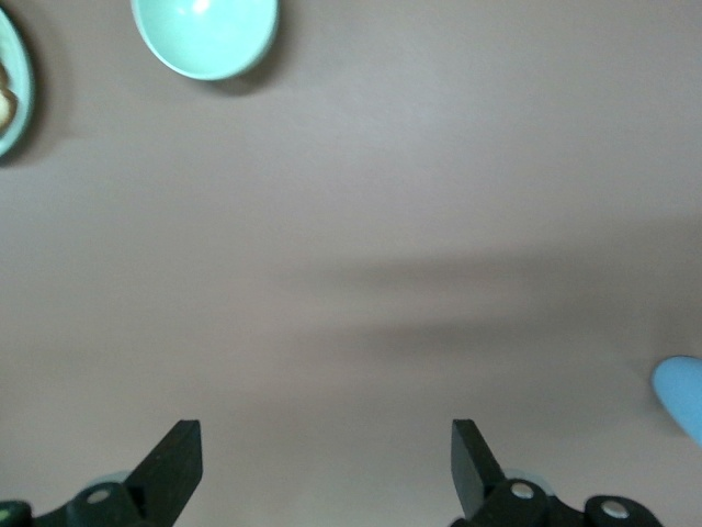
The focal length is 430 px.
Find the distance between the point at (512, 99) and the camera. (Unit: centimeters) 41.6cm
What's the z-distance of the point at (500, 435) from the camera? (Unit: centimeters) 50.1cm
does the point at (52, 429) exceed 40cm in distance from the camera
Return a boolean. true
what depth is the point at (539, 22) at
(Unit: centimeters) 39.8cm
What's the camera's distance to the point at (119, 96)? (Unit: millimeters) 456mm
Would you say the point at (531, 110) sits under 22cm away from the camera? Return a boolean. false
